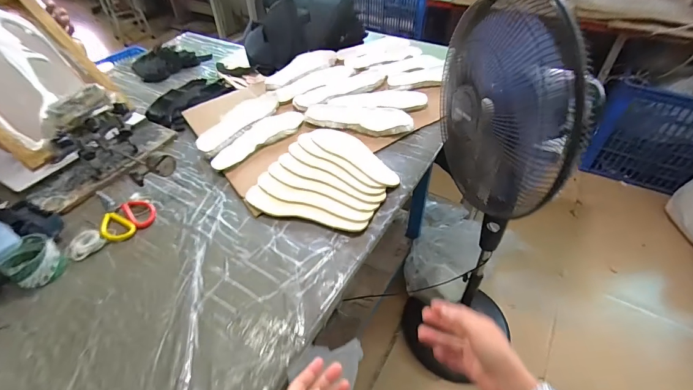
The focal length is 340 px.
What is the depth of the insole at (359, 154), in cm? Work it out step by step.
Edges: (315, 129), (400, 182)
Physical span ≈ 24.3 cm
Apparent span = √((400 - 315)² + (182 - 129)²) = 100 px
Depth = focal length · physical span / apparent span = 340 · 24.3 / 100 = 82.6 cm
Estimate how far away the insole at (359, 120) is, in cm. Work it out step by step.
Edges: (304, 117), (414, 124)
Physical span ≈ 30.0 cm
Apparent span = √((414 - 304)² + (124 - 117)²) = 110 px
Depth = focal length · physical span / apparent span = 340 · 30.0 / 110 = 92.7 cm
